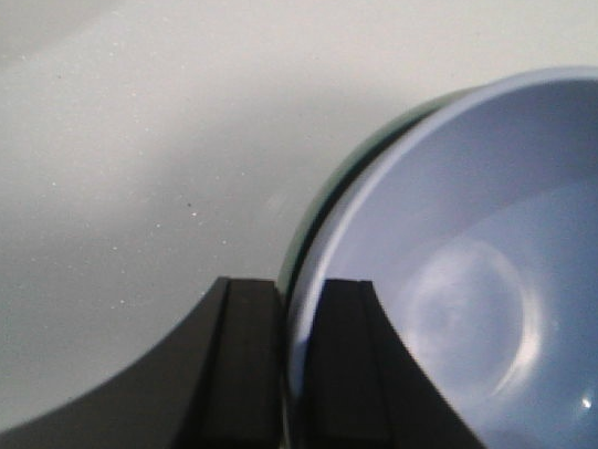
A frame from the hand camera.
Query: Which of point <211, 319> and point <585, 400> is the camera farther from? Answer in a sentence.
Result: Between point <211, 319> and point <585, 400>, the greater distance from the camera belongs to point <585, 400>.
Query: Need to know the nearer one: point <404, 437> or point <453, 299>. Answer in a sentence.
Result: Checking point <404, 437> against point <453, 299>, the one with less depth is point <404, 437>.
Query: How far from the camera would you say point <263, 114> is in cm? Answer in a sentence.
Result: Along the camera's viewing axis, point <263, 114> is 18.8 centimetres out.
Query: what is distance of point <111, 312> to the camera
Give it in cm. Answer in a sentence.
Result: From where the picture was taken, point <111, 312> is about 18.2 centimetres away.
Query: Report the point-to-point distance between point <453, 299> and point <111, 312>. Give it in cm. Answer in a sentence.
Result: The straight-line distance between point <453, 299> and point <111, 312> is 11.1 centimetres.
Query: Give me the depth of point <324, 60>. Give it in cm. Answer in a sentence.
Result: The estimated depth of point <324, 60> from the camera is 19.2 centimetres.
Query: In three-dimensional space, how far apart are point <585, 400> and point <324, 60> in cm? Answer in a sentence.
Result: The distance separating point <585, 400> and point <324, 60> is roughly 13.8 centimetres.
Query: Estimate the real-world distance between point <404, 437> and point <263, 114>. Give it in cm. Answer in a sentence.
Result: A string stretched from point <404, 437> to point <263, 114> would measure 13.6 centimetres.
